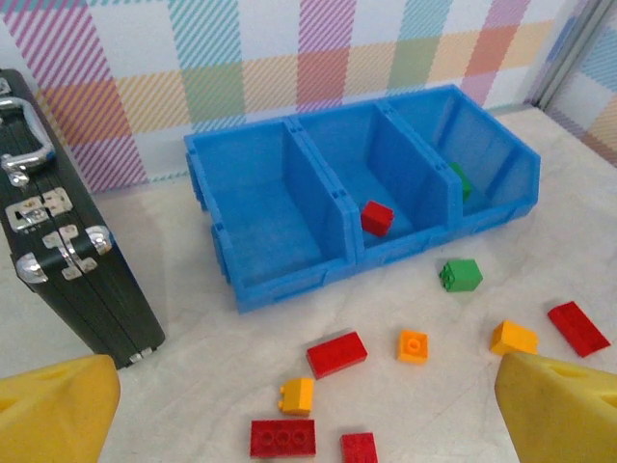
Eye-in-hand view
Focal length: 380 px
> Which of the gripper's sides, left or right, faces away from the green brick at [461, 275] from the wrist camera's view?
left
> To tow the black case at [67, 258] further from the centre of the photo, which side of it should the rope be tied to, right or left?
left
